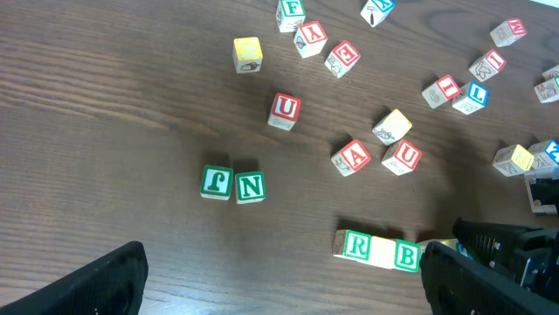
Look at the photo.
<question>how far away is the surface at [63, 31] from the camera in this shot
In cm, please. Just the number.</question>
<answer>33.1</answer>
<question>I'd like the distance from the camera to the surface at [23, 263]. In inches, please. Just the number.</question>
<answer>10.5</answer>
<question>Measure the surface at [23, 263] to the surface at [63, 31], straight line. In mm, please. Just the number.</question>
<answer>257</answer>
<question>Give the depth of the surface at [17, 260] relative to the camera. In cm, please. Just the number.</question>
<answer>26.6</answer>
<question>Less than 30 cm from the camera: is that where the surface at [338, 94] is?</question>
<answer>nope</answer>
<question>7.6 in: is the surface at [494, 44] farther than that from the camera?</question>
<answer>yep</answer>
